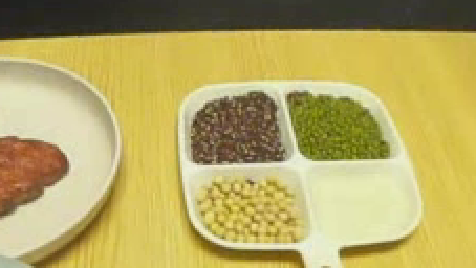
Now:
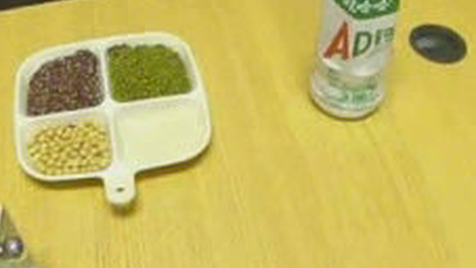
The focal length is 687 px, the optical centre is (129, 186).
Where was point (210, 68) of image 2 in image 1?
[408, 132]
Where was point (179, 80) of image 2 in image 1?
[375, 142]
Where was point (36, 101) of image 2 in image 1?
[204, 146]
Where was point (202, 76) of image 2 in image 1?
[402, 140]
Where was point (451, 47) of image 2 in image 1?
out of view
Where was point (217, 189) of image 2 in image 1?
out of view
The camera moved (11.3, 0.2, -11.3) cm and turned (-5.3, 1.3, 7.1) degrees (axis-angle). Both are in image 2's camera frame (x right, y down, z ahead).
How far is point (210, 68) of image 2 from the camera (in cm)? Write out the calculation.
Match in image 1: (408, 132)
Lens distortion: too large to triangulate
Depth ≈ 60.0 cm
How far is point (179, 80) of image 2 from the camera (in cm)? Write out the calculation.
Match in image 1: (375, 142)
Lens distortion: too large to triangulate
Depth ≈ 56.9 cm
